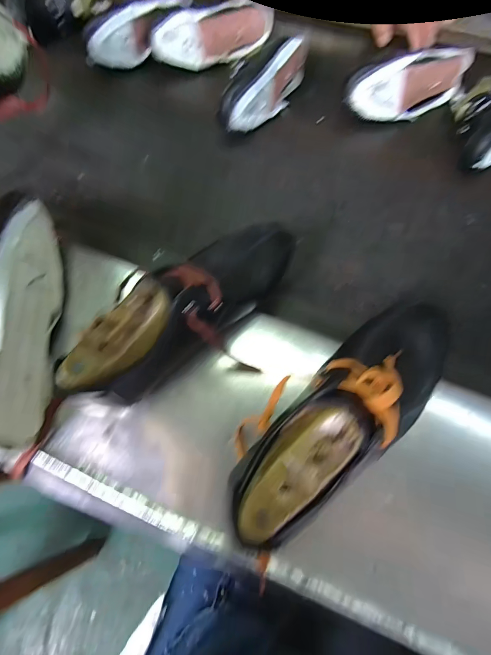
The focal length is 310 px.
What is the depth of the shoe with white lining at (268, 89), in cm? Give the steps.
Edge pixels: (219, 114), (308, 52)
Actual size ≈ 17.6 cm
Apparent size = √((308 − 219)² + (114 − 52)²) = 108 px
Depth = focal length × actual size / apparent size = 310 × 17.6 / 108 = 50.5 cm
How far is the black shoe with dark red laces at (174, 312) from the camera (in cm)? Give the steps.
Edge pixels: (55, 388), (295, 239)
Actual size ≈ 26.9 cm
Apparent size = √((295 − 55)² + (388 − 239)²) = 282 px
Depth = focal length × actual size / apparent size = 310 × 26.9 / 282 = 29.6 cm
